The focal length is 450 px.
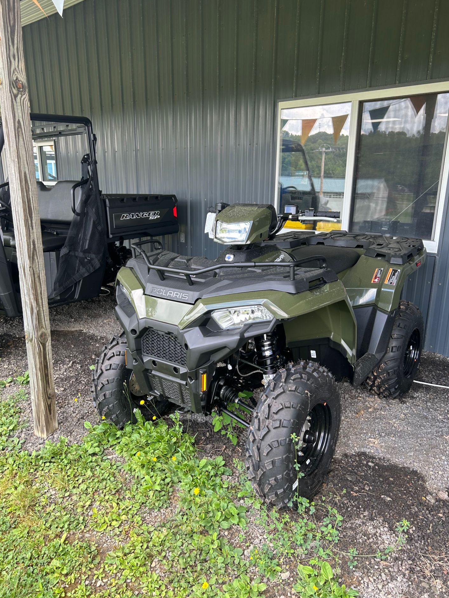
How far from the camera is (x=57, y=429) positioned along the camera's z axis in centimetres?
295

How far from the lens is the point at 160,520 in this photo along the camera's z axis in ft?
7.06

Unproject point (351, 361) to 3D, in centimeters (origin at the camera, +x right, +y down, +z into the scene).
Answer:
(74, 37, 259)

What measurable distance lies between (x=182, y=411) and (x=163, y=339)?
65 cm

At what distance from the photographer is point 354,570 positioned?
1872mm

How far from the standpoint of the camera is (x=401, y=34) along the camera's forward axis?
13.0 ft

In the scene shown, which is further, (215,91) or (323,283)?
(215,91)

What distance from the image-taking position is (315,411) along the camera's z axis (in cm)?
230

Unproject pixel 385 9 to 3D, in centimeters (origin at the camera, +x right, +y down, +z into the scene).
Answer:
(144, -260, 400)

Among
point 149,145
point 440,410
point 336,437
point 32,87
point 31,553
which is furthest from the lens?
point 32,87

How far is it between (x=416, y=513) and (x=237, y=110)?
15.7 feet

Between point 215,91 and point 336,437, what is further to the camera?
point 215,91

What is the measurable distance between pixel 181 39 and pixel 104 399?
5309 mm

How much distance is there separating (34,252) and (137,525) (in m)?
1.63

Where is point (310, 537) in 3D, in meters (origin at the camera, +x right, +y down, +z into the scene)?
(0.39, 1.07, 2.00)

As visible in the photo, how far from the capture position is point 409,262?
10.5ft

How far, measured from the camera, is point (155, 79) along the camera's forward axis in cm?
650

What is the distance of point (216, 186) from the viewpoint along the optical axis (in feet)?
19.6

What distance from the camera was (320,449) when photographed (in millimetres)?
2343

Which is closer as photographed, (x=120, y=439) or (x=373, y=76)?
(x=120, y=439)

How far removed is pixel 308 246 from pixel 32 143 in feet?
6.37

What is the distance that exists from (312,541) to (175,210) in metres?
4.65

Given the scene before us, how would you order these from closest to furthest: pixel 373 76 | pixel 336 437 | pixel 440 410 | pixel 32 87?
pixel 336 437 → pixel 440 410 → pixel 373 76 → pixel 32 87
